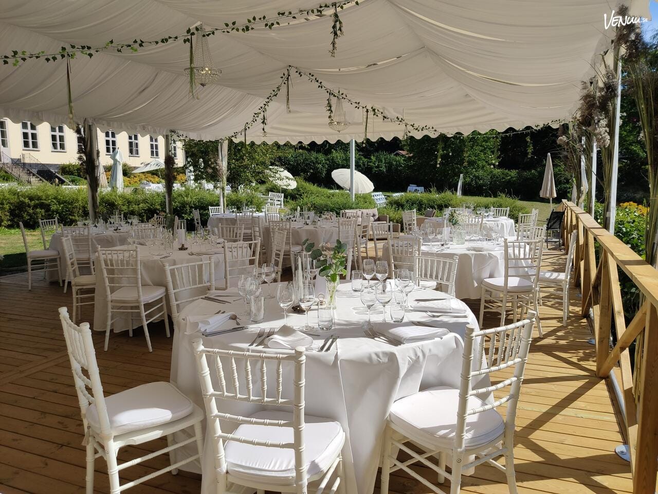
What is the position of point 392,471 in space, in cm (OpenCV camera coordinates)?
(33, 115, 241)

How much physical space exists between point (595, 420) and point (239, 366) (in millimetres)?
2559

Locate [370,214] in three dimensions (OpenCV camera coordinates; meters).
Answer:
(1.14, -0.89, 12.82)

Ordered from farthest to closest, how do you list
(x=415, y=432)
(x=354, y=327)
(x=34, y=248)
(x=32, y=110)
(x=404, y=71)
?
(x=34, y=248), (x=32, y=110), (x=404, y=71), (x=354, y=327), (x=415, y=432)

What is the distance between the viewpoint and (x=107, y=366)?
14.1 ft

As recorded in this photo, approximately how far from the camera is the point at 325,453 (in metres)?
1.98

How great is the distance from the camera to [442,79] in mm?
6570

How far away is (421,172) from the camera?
24.8m

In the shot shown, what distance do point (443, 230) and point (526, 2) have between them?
3.27 m

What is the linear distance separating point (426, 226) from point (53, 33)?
521 centimetres

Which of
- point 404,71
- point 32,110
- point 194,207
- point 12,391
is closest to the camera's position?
point 12,391

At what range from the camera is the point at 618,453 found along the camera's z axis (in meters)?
2.87

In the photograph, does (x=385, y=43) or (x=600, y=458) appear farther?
(x=385, y=43)

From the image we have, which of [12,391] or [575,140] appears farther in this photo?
[575,140]

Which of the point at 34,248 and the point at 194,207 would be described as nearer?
the point at 34,248

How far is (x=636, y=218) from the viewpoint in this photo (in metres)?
6.18

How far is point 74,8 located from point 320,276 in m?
3.60

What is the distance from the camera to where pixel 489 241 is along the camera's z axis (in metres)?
6.36

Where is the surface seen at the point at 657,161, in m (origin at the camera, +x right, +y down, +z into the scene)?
(2.13, -0.56, 3.04)

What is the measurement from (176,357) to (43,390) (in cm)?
179

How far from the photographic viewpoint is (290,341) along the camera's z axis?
2.35 metres

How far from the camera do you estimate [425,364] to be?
2.46m

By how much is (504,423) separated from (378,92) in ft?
19.6
